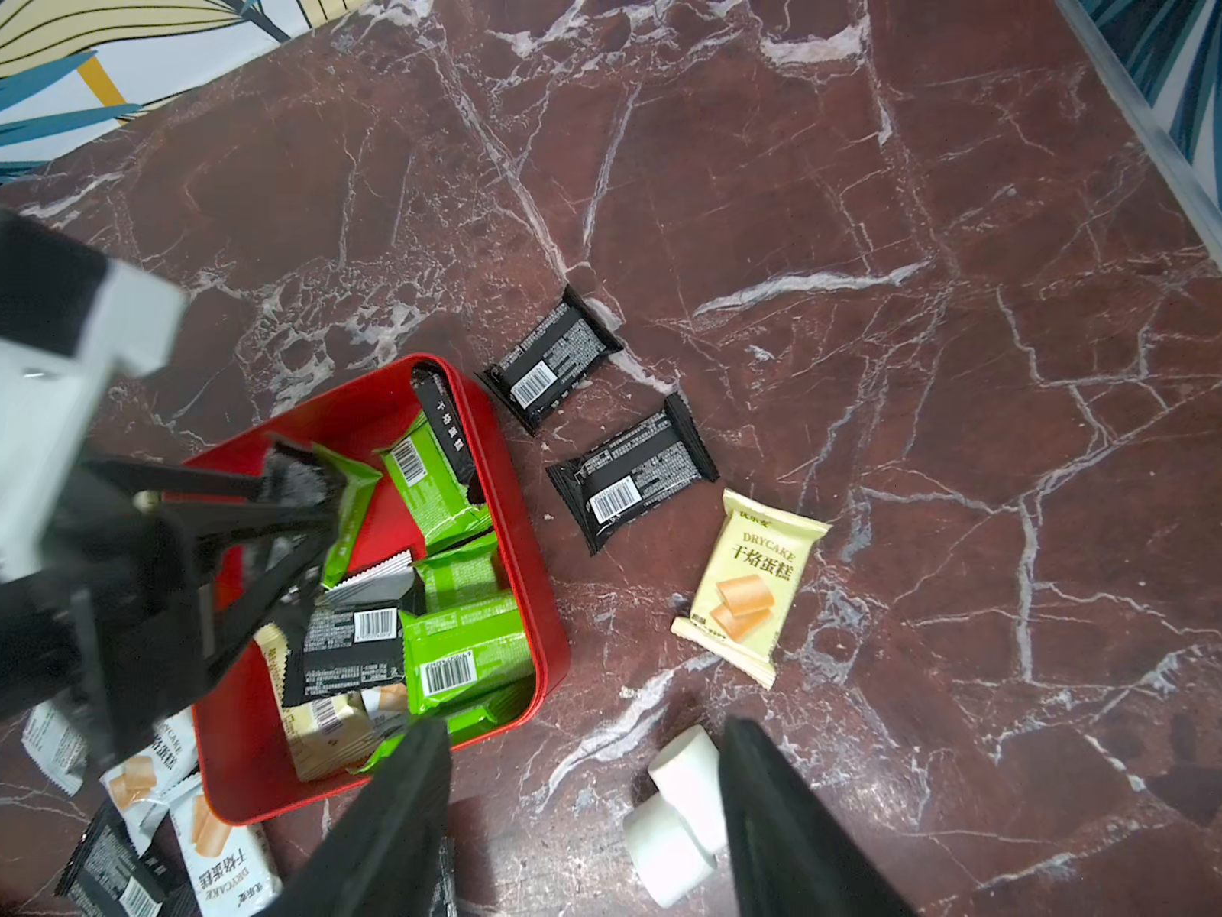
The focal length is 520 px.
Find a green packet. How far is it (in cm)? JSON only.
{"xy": [418, 466], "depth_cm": 31.1}
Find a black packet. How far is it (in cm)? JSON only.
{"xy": [632, 472], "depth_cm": 28.9}
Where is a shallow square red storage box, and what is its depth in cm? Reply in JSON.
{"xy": [357, 418], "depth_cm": 32.1}
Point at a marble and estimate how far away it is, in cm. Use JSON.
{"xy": [851, 202], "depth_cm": 30.7}
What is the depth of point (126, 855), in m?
0.309
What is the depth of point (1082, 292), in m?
0.275
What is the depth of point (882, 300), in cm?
29.4
